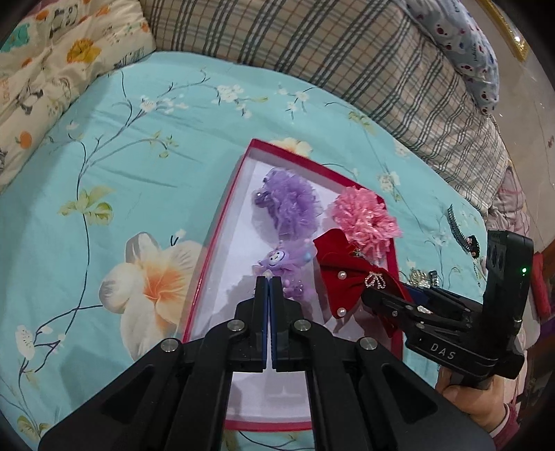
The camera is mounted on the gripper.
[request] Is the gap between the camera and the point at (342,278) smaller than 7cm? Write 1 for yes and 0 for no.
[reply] 0
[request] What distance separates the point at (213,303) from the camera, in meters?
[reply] 0.161m
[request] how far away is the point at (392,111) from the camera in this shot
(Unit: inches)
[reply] 14.8in
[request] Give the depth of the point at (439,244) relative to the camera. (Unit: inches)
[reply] 13.3in
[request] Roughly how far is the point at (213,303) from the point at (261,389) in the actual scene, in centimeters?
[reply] 8.4cm
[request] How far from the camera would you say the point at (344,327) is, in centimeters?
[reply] 19.0cm
